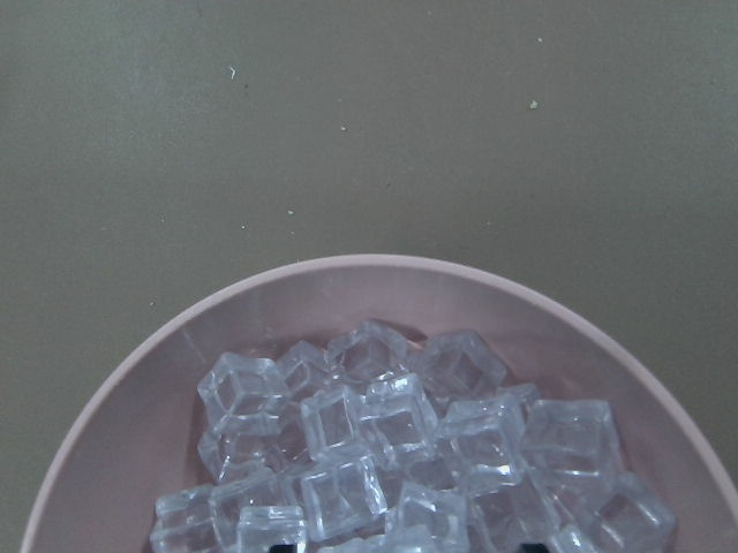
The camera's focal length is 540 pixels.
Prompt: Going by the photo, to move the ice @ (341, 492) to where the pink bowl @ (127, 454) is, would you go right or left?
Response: left

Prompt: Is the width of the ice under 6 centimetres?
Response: yes

